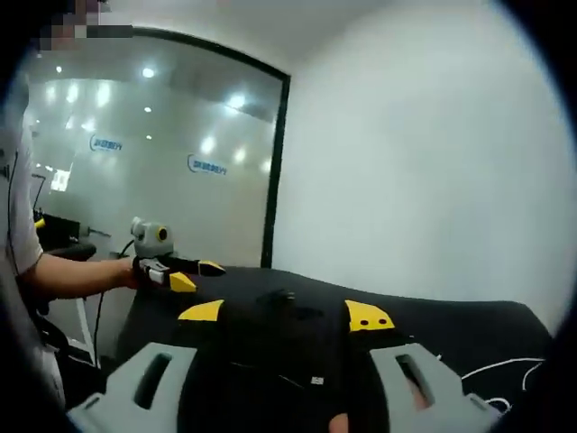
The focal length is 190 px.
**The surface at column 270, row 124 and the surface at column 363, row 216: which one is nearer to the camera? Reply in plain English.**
That would be the surface at column 363, row 216.

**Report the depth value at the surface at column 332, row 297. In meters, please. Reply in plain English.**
It's 0.56 metres away.

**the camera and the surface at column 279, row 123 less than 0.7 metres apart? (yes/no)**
No.

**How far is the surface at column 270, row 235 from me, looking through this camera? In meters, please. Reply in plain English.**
That's 1.23 metres.

